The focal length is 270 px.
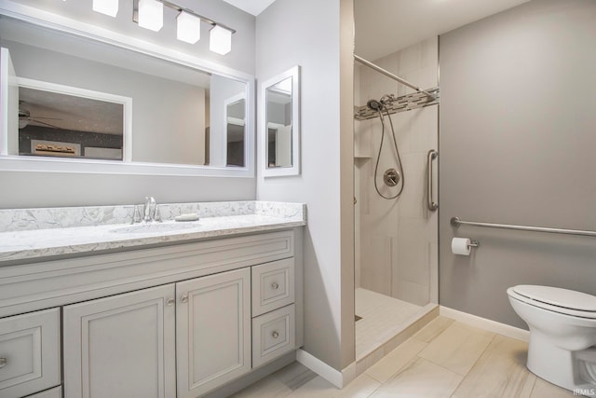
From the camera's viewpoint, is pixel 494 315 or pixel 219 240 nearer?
pixel 219 240

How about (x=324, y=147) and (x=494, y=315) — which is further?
(x=494, y=315)

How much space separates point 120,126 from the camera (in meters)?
1.54

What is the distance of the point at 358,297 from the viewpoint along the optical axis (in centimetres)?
268

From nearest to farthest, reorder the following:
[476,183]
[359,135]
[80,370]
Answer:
[80,370]
[476,183]
[359,135]

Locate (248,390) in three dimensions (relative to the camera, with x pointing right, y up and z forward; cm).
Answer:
(-27, -104, 147)

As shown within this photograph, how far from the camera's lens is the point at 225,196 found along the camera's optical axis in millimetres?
1957

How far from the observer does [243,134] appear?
2025 mm

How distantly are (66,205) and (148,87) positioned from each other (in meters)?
0.81

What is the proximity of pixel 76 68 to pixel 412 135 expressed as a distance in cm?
244

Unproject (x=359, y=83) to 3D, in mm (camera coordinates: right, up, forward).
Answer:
(652, 1215, 2844)

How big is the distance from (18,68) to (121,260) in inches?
42.8

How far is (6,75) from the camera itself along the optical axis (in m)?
1.25

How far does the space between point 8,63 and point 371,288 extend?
3.06 metres

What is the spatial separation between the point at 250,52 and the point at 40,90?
1.30m

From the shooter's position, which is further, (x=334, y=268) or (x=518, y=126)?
(x=518, y=126)

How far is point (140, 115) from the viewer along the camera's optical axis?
5.26 ft

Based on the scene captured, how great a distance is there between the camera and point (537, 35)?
1.82 m

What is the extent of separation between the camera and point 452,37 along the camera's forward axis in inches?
87.0

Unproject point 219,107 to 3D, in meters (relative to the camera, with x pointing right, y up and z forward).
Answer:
(-0.56, 0.65, 1.91)

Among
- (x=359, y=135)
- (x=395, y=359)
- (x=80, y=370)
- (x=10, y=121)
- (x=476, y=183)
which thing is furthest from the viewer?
(x=359, y=135)

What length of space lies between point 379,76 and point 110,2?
2179 mm

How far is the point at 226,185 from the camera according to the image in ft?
6.43
